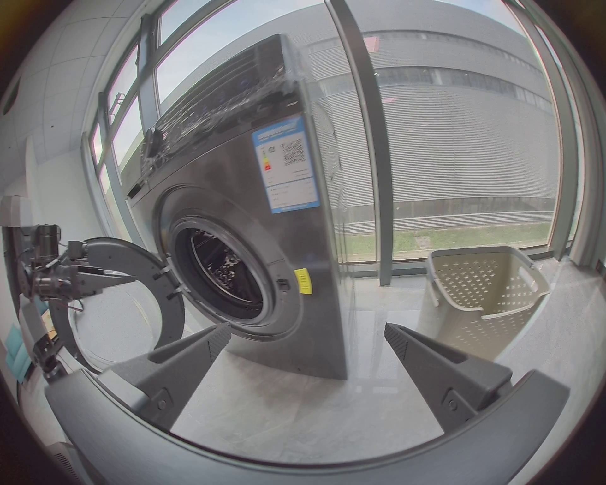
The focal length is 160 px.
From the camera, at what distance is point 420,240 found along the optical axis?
75.0 centimetres

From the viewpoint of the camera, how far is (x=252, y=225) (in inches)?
9.77

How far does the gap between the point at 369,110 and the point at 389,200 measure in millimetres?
371

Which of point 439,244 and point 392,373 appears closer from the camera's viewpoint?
point 392,373

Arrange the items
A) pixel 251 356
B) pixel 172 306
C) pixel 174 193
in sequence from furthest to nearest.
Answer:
pixel 251 356 > pixel 172 306 > pixel 174 193

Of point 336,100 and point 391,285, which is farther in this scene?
point 391,285

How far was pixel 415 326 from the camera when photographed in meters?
0.56

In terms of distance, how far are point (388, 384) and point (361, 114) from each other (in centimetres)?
102.8

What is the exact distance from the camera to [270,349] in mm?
446

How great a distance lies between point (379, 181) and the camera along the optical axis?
609mm

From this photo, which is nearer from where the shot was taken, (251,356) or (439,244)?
(251,356)

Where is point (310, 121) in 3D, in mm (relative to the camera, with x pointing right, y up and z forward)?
(8, 138, 162)

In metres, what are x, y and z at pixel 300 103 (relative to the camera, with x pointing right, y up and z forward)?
(-0.003, 0.154, 0.150)

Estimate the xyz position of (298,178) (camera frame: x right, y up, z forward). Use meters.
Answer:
(-0.006, 0.077, 0.191)

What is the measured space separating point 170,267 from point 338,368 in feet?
1.91

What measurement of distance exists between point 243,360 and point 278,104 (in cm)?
83.9

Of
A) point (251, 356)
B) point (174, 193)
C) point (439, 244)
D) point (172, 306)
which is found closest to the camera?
point (174, 193)

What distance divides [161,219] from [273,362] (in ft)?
1.91

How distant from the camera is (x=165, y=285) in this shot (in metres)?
0.39

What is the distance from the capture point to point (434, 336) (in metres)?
0.34

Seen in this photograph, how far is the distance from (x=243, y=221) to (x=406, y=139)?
0.73 meters

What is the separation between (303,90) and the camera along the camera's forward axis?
0.15 metres

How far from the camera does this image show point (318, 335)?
336mm
